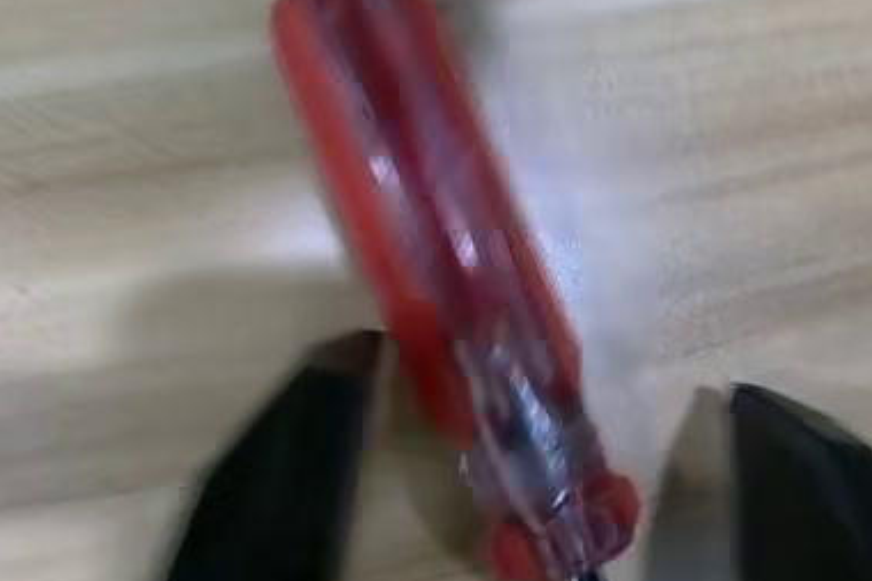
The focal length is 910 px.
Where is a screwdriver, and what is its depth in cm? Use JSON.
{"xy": [441, 223], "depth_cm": 10.8}
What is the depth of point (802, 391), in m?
0.137
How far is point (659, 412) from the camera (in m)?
0.135
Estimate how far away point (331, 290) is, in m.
0.130
